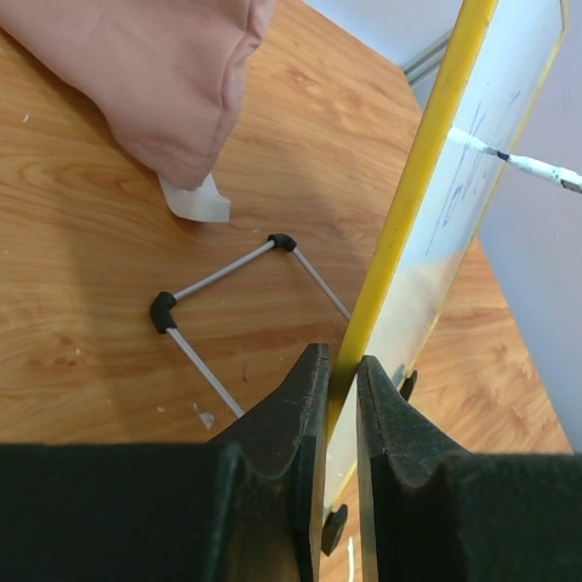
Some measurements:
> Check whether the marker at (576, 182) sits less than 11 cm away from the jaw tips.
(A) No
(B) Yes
A
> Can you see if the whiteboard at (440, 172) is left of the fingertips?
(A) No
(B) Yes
A
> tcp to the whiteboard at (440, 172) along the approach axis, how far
1.9 cm
